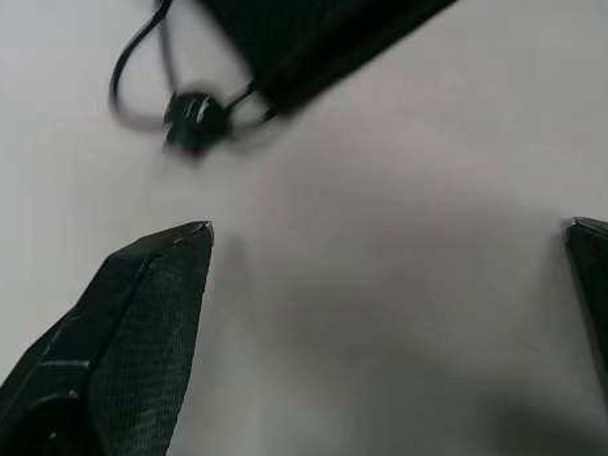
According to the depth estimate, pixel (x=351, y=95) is 12.0 cm from the camera.
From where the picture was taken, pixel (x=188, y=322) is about 9.1 cm away.
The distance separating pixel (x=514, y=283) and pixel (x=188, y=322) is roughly 6.0 cm.
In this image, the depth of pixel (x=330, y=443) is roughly 9.5 cm.
